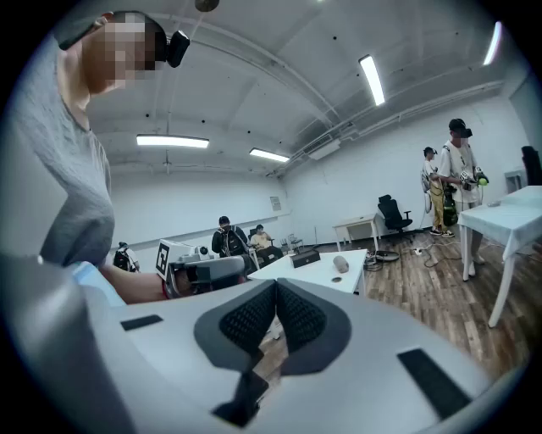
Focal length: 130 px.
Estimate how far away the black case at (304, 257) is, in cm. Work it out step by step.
True size ≈ 24.5 cm
Opposite edges: (292, 262), (319, 253)
Apparent size = √((319 − 292)² + (262 − 253)²) = 28 px
Depth = focal length × true size ÷ apparent size = 130 × 24.5 ÷ 28 = 113.8 cm
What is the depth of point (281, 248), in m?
4.405
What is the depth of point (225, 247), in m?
2.218
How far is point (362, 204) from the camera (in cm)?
334.3
